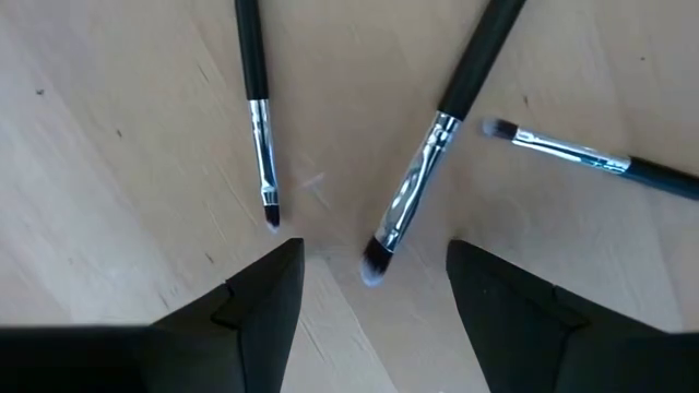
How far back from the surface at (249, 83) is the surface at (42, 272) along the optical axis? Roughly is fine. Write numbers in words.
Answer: Two centimetres.
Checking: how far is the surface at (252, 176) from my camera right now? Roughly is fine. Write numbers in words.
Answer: Ten centimetres.
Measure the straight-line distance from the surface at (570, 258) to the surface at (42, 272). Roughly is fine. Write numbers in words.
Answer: Sixteen centimetres.
